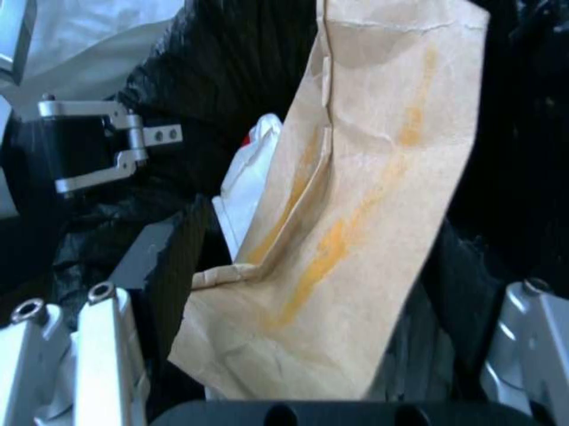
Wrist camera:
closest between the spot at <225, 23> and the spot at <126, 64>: the spot at <225, 23>
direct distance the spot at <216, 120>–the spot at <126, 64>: 0.168 m
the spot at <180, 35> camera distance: 0.196 m
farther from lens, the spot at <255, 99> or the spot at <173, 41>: the spot at <255, 99>
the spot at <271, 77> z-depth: 0.226 m
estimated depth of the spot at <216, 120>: 0.219 m
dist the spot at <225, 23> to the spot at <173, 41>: 0.037 m
